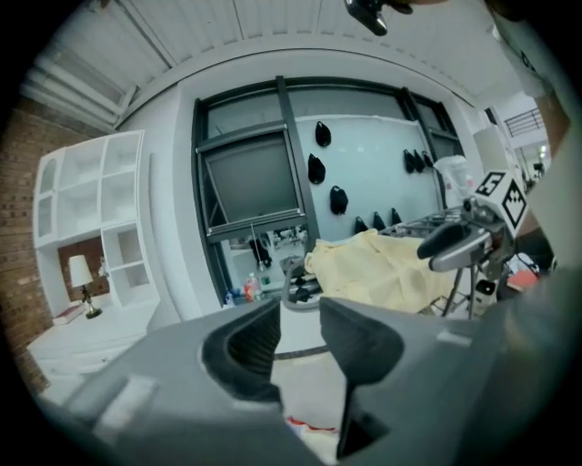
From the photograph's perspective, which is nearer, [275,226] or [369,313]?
[369,313]

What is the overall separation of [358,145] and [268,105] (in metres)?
1.034

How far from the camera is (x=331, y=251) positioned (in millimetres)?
676

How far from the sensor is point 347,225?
117.2 centimetres

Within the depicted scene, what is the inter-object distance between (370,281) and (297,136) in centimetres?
115.5

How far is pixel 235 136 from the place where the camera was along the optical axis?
0.995 metres

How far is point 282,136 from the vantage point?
1.071 metres

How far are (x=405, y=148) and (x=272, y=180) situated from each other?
4.894ft

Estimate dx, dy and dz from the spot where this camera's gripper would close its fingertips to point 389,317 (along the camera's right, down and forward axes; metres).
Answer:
(0.040, -0.008, -0.054)

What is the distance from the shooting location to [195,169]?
3.239 feet

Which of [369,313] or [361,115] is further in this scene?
[361,115]

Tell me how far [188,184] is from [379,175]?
5.609 feet

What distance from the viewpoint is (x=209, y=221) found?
3.533 feet

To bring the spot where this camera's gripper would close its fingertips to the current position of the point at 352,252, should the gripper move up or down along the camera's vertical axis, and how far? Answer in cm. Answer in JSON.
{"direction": "down", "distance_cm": 4.4}

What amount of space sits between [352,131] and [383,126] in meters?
0.427

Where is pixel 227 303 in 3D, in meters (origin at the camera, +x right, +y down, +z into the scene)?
(-0.606, 0.647, 1.059)

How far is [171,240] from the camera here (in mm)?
767

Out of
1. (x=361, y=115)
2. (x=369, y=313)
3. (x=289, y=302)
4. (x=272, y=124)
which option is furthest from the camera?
(x=361, y=115)

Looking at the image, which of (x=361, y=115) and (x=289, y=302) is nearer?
(x=289, y=302)

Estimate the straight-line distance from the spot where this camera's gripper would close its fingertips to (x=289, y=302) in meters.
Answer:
0.302

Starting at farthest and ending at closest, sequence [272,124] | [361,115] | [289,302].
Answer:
[361,115] > [272,124] > [289,302]

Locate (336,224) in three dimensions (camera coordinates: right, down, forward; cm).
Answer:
(34.2, -5.3, 116.8)

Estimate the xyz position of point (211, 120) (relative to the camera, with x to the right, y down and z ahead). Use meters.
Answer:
(-0.952, -1.230, 1.150)

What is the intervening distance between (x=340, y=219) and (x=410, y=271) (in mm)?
900

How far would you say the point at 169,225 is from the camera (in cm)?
76.1

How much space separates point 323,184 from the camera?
1.147 m

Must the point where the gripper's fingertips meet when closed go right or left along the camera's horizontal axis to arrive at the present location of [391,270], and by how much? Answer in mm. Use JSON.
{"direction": "right", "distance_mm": 254}
